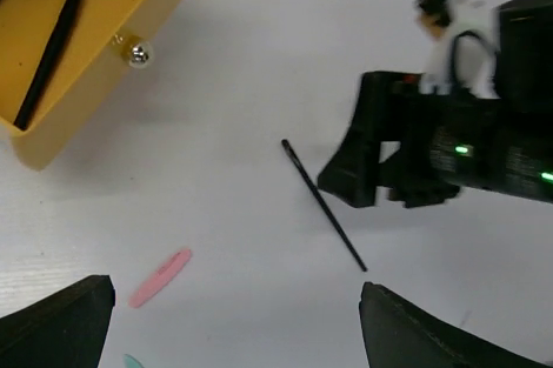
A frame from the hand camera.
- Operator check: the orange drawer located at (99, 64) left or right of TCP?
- Left.
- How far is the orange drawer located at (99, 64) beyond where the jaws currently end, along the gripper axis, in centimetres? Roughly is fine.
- About 21 cm.
